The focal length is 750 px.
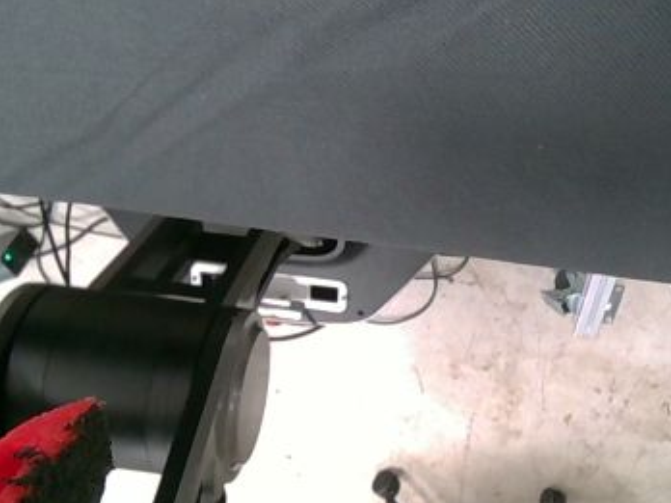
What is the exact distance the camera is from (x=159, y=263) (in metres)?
0.694

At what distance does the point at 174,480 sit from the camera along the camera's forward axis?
43.2 centimetres

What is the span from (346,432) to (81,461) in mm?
1786

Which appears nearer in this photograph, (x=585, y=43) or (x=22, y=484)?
(x=22, y=484)

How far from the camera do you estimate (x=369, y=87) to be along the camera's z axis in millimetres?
177

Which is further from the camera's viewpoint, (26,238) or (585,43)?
(26,238)

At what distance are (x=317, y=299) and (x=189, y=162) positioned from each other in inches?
32.68

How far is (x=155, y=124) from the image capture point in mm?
193

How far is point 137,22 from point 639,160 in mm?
124

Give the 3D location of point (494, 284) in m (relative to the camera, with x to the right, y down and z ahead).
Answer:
(0.312, 0.064, 1.435)

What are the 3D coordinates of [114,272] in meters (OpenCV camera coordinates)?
(-0.179, 0.017, 0.625)

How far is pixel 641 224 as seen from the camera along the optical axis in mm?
188

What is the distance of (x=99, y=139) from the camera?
0.199 metres

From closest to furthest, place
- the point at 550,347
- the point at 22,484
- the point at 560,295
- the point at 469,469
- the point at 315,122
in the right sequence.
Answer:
the point at 22,484 < the point at 315,122 < the point at 560,295 < the point at 550,347 < the point at 469,469

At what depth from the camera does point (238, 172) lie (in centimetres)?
19.9

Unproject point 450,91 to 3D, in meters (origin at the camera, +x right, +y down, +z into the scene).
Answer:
(0.027, -0.038, 0.174)

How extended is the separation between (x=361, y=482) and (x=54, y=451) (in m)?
1.966

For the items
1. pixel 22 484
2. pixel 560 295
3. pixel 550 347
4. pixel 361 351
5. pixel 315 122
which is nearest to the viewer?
pixel 22 484

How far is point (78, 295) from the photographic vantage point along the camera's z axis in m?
0.531

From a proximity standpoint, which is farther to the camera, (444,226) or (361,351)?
(361,351)

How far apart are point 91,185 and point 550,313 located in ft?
4.442

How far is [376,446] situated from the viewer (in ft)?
6.050

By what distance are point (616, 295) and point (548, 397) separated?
0.475 m
